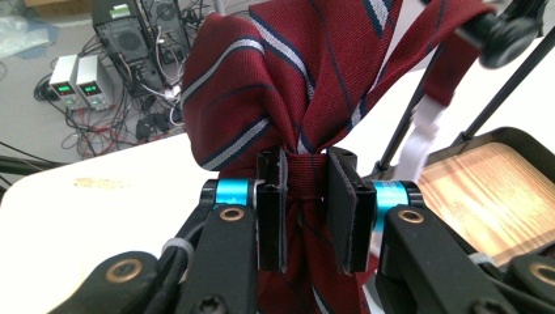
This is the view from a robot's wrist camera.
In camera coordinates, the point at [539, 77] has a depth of 35.2 centimetres.
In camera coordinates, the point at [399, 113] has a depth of 32.3 centimetres.
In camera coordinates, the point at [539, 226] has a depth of 22.7 centimetres.
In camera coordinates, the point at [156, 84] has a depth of 130.1 centimetres.
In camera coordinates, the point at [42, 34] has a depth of 171.6 centimetres.
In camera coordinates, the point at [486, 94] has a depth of 33.5 centimetres.
